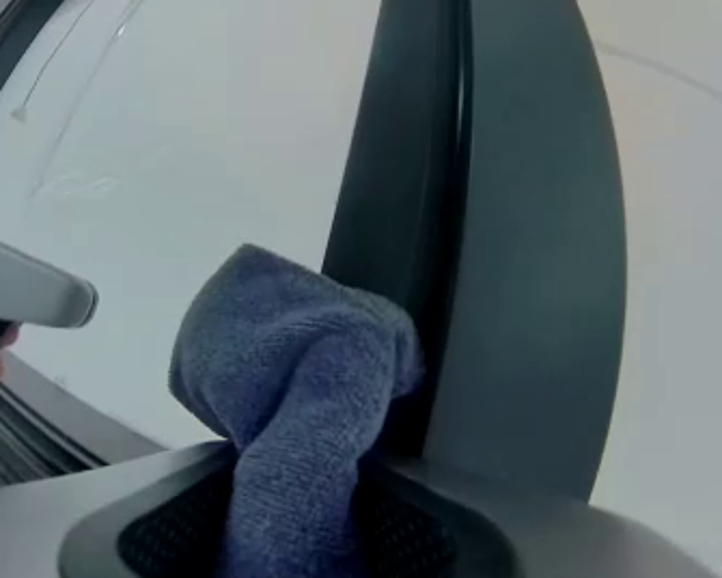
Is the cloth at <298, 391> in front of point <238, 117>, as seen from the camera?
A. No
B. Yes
B
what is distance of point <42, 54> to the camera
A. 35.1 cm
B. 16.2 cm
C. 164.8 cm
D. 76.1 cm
A
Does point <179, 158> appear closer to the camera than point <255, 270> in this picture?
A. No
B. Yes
A
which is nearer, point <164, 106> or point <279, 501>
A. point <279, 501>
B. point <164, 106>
A
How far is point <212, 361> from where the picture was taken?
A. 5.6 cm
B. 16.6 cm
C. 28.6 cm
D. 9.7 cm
D
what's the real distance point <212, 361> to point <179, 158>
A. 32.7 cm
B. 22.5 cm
B
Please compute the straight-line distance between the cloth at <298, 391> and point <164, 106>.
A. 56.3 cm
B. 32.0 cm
B
